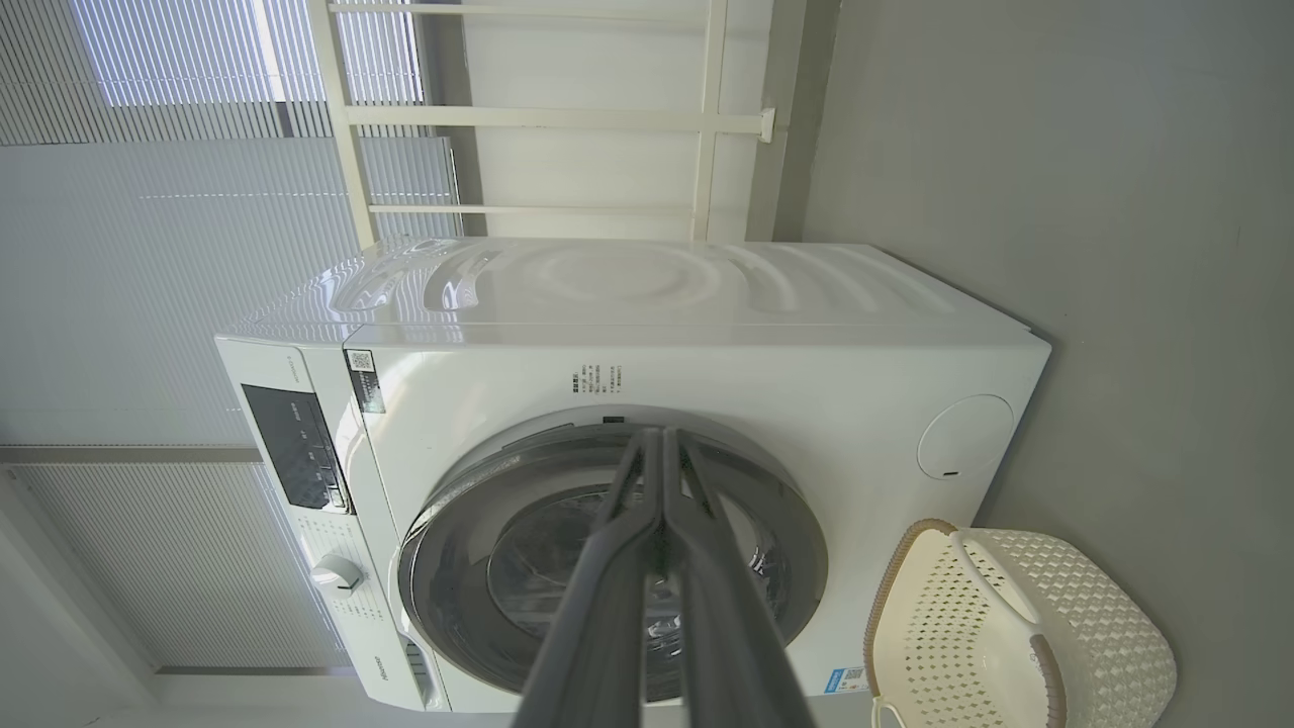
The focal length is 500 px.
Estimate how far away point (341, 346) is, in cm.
40.0
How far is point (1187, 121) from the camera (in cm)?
35.3
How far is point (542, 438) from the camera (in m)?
0.409
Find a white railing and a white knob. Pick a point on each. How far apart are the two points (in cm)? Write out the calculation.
White railing: pixel (708, 122), depth ≈ 106.7 cm
White knob: pixel (335, 574), depth ≈ 48.4 cm
Offset across the image ≈ 85.2 cm
Depth offset = 106.7 - 48.4 = 58.3 cm
Distance = √(offset across the image² + depth offset²) = √(85.2² + 58.3²) = 103.2 cm
